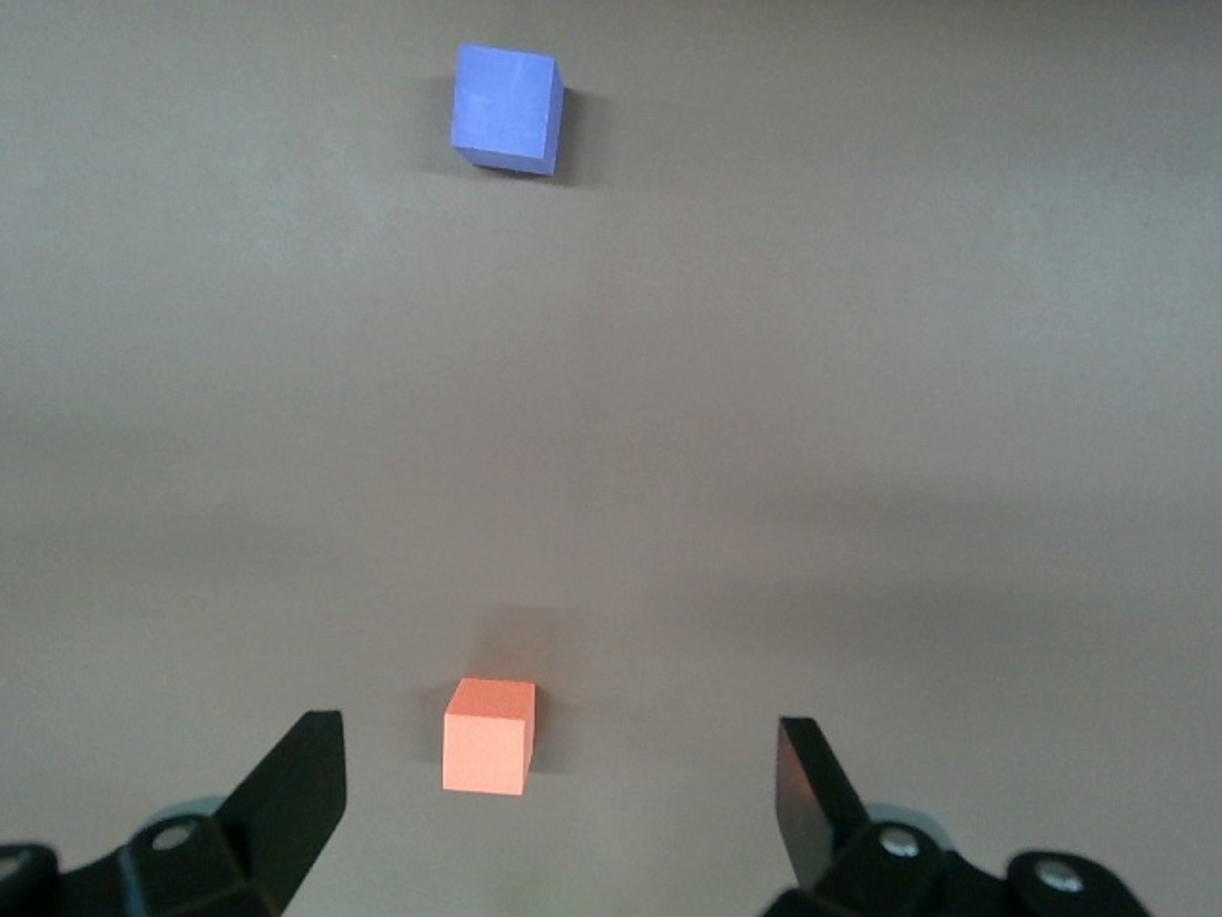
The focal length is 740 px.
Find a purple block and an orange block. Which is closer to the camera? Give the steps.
Purple block: at (506, 107), depth ≈ 45.4 cm
Orange block: at (491, 734), depth ≈ 54.4 cm
Compare the depths: 45.4 < 54.4
Closer: purple block
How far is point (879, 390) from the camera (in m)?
0.544
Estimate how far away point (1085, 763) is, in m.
0.602
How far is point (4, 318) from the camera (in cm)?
54.4
